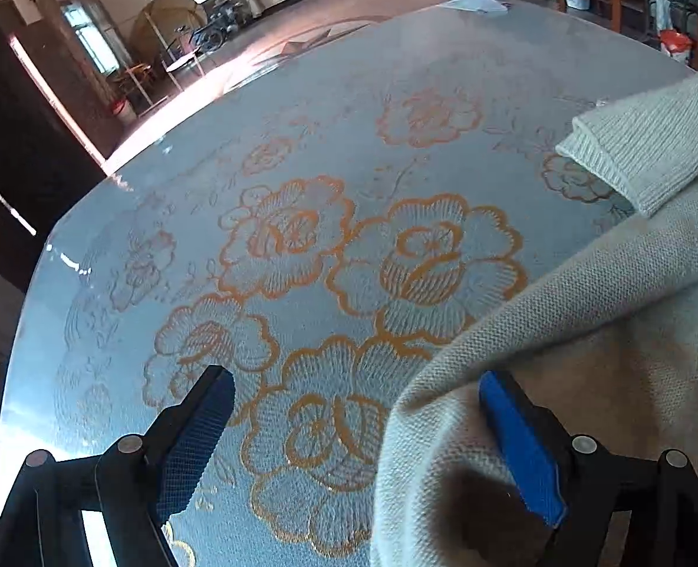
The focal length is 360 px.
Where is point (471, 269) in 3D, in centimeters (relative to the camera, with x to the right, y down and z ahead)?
(7.0, -0.8, 19.7)

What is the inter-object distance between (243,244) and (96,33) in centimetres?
691.3

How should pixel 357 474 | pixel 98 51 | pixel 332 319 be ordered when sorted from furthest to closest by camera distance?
1. pixel 98 51
2. pixel 332 319
3. pixel 357 474

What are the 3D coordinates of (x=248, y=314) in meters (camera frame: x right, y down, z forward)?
(-0.068, 0.021, 0.236)

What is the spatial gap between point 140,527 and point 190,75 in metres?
5.99

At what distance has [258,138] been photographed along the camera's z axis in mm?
387

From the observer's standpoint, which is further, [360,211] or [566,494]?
[360,211]

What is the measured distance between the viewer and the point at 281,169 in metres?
0.33

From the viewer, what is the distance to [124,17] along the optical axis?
4282 millimetres

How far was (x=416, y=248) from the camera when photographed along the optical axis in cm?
22.0

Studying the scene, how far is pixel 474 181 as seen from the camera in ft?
0.77

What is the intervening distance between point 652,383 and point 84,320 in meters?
0.47

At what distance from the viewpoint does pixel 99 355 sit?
0.27m

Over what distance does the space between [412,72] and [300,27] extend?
15.840 feet

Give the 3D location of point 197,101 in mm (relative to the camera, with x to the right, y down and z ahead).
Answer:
(-1735, -2047, 3472)

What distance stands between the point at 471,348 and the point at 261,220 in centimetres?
21.2

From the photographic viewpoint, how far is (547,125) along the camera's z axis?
0.24m

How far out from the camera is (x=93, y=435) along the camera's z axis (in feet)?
0.73

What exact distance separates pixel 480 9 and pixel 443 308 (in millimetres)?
558

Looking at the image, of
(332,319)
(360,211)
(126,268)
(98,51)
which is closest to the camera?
(332,319)

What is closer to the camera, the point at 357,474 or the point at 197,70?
the point at 357,474

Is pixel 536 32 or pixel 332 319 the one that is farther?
pixel 536 32

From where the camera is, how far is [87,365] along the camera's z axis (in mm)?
273
